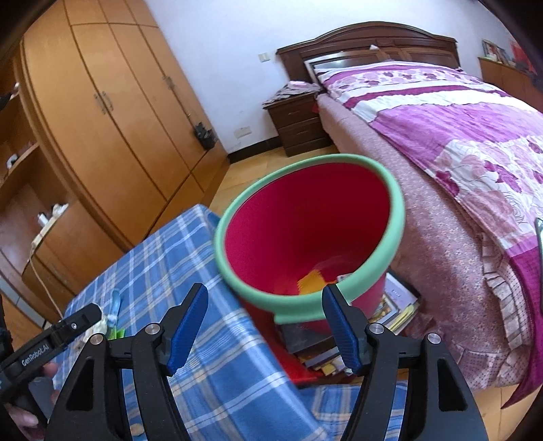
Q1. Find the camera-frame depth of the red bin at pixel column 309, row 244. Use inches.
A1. 16.8 inches.

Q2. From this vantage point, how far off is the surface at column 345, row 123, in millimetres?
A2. Roughly 826 millimetres.

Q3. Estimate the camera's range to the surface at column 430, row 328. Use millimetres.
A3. That's 284 millimetres.

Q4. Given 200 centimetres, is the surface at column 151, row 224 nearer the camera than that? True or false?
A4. True.

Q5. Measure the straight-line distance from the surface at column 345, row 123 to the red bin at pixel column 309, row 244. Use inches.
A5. They're about 28.2 inches apart.

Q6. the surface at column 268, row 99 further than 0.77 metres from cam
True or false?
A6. True.

